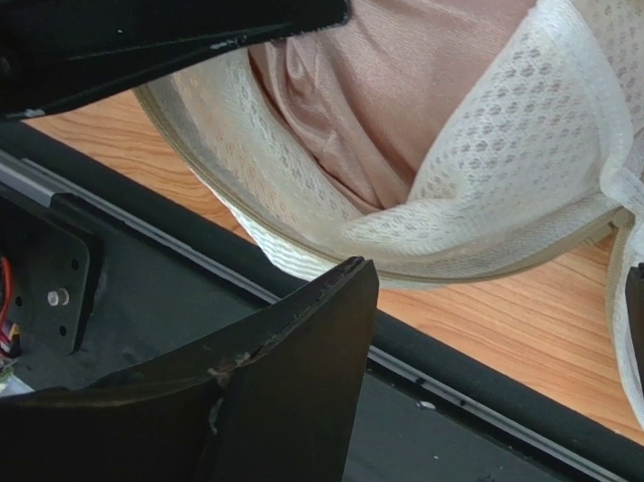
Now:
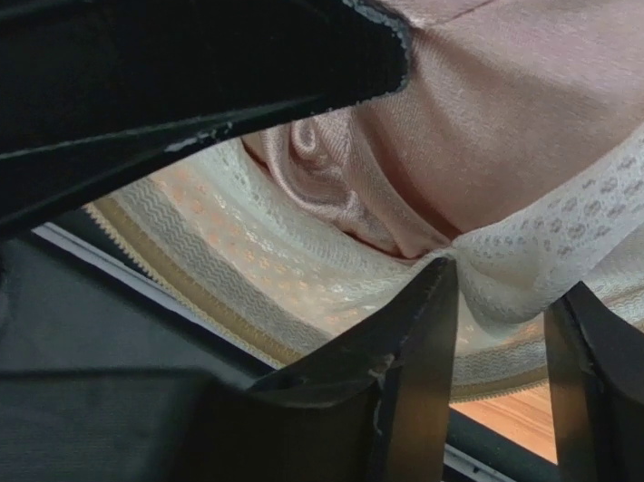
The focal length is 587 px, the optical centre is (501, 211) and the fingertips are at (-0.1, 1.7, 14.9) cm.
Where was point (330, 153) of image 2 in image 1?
[313, 85]
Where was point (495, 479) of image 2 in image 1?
[486, 413]
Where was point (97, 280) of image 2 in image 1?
[170, 255]
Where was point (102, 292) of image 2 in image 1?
[175, 265]
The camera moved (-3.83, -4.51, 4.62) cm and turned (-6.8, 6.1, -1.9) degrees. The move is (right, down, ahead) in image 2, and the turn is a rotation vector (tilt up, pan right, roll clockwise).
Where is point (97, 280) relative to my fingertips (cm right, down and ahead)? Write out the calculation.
In image 1: (170, 255)
Lens distortion: small
Corrected for the turn = (170, 255) rotated by (6.8, -6.1, 1.9) degrees = (82, 173)
Parallax in y = 173 - 280 = -107 px
Pixels from centre = 173 - 211 = -38 px
Depth = (focal length * move down - pixels from centre * move ahead) / parallax = (587 * (-4.51) - (-38) * 4.62) / (-107) = (-2647.37 - (-175.56)) / (-107) = -2471.81 / (-107) = 23.1 cm
Right of the camera ≈ -16.1 cm
Down from the camera ≈ 2.8 cm
Offset = (right, down, depth) - fingertips = (-16.1, 2.8, 23.1) - (-0.1, 1.7, 14.9) = (-16.0, 1.1, 8.2) cm
Would closing now pinch that exact spot? no
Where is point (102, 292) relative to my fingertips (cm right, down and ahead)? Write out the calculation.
In image 1: (175, 265)
Lens distortion: small
Corrected for the turn = (175, 265) rotated by (6.8, -6.1, 1.9) degrees = (88, 184)
Parallax in y = 184 - 292 = -108 px
Pixels from centre = 184 - 211 = -27 px
Depth = (focal length * move down - pixels from centre * move ahead) / parallax = (587 * (-4.51) - (-27) * 4.62) / (-108) = (-2647.37 - (-124.74)) / (-108) = -2522.63 / (-108) = 23.4 cm
Right of the camera ≈ -16.1 cm
Down from the camera ≈ 3.3 cm
Offset = (right, down, depth) - fingertips = (-16.1, 3.3, 23.4) - (-0.1, 1.7, 14.9) = (-16.0, 1.6, 8.5) cm
Would closing now pinch that exact spot? no
